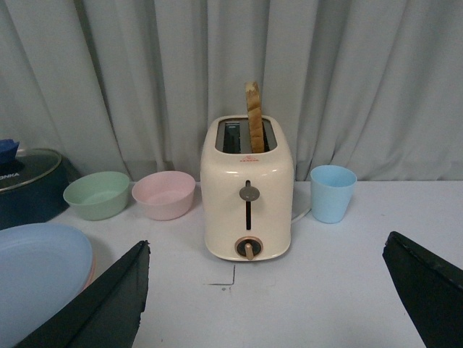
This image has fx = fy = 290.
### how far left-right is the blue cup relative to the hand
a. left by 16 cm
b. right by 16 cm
b

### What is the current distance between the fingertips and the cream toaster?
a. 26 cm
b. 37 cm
a

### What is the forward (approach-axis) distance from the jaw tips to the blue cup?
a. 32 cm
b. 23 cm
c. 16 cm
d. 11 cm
a

